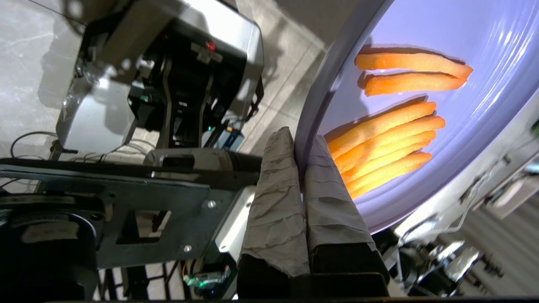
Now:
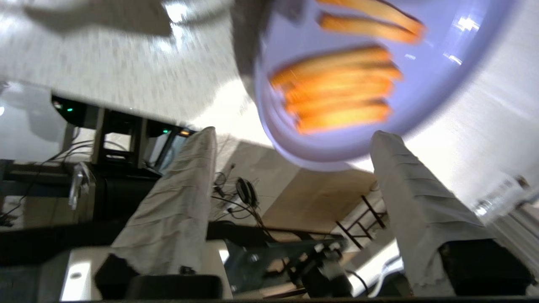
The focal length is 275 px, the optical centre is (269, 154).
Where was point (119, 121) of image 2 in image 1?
[177, 117]
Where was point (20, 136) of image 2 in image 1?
[94, 128]
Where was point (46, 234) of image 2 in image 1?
[230, 177]
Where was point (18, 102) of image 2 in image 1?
[102, 97]
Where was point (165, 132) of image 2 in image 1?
[210, 129]
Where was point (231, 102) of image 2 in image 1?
hidden
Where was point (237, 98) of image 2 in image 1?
hidden
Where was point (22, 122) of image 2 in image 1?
[100, 115]
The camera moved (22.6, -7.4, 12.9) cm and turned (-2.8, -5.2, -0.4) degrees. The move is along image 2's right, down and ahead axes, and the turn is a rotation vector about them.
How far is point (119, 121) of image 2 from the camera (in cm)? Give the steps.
In image 1: (177, 117)
Lens distortion: small
With the camera's turn undone = (177, 117) rotated by (2.8, 5.2, 0.4) degrees = (204, 104)
Parallax in x = 204 - 119 = 85 px
Pixels from centre = 204 - 269 = -65 px
Depth = (focal length · move right - pixels from centre · move ahead) / parallax = (275 · 22.6 - (-65) · 12.9) / 85 = (6215 - (-838.5)) / 85 = 7053.5 / 85 = 83.0 cm
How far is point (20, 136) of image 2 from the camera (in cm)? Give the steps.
In image 1: (94, 128)
Lens distortion: small
With the camera's turn undone = (94, 128) rotated by (2.8, 5.2, 0.4) degrees = (127, 115)
Parallax in x = 127 - 20 = 107 px
Pixels from centre = 127 - 269 = -142 px
Depth = (focal length · move right - pixels from centre · move ahead) / parallax = (275 · 22.6 - (-142) · 12.9) / 107 = (6215 - (-1831.8)) / 107 = 8046.8 / 107 = 75.2 cm
